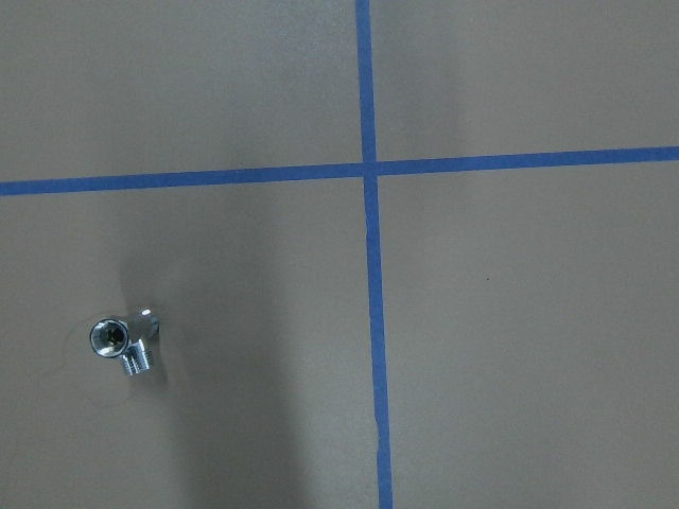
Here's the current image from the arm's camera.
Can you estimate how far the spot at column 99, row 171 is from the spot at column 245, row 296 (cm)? About 13.9 centimeters
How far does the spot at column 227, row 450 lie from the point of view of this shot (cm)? About 35.9 centimeters
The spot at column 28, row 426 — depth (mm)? About 358 millimeters
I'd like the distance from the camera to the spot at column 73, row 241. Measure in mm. About 355 millimeters
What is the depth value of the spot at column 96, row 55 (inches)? About 13.9 inches
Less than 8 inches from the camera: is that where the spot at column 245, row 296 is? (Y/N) N
